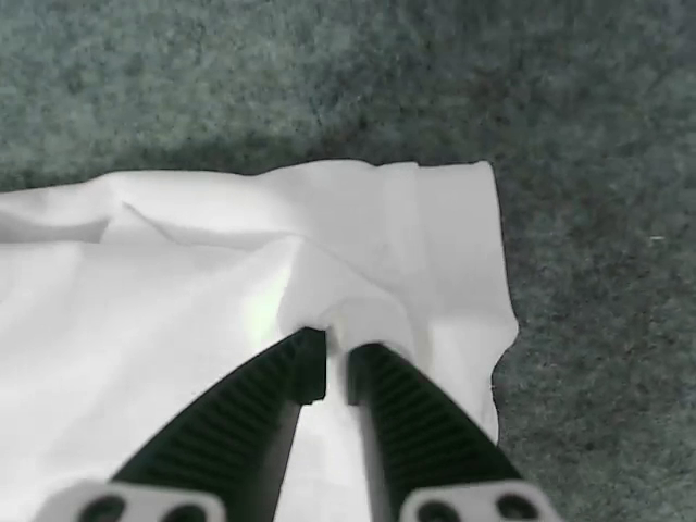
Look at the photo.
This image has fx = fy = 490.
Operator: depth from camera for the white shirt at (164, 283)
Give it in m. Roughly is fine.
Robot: 0.14
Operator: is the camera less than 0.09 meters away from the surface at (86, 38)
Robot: no
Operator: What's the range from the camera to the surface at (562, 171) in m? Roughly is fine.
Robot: 0.14
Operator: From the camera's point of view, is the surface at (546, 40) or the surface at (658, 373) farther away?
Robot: surface at (658, 373)
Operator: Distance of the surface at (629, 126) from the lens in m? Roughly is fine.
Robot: 0.14
